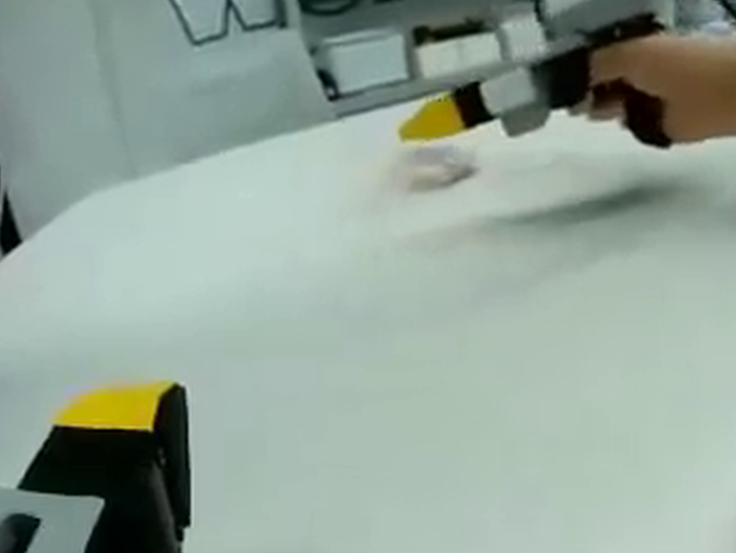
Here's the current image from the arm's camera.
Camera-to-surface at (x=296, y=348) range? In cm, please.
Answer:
About 29.3 cm
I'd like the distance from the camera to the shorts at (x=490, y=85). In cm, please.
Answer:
Shorts not found
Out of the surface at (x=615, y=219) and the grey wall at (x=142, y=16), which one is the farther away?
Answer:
The grey wall at (x=142, y=16)
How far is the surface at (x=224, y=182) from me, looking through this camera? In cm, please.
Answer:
About 81.0 cm
